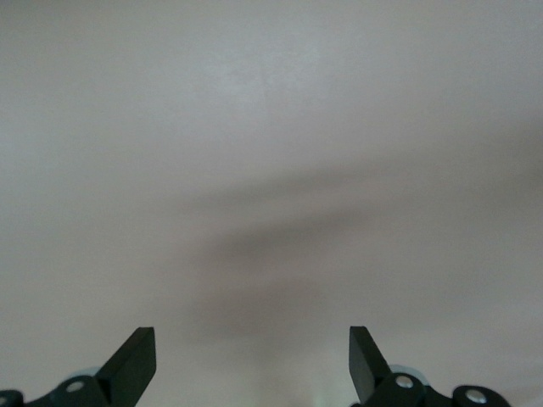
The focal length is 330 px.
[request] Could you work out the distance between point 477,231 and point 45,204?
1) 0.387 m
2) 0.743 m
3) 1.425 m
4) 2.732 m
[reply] 2
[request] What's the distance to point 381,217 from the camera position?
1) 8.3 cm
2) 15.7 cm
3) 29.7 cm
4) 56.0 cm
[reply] 4
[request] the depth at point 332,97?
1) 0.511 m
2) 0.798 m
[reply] 1
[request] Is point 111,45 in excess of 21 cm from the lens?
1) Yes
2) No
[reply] 1
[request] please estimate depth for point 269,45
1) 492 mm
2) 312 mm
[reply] 1
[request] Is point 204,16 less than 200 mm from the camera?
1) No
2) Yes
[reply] 1
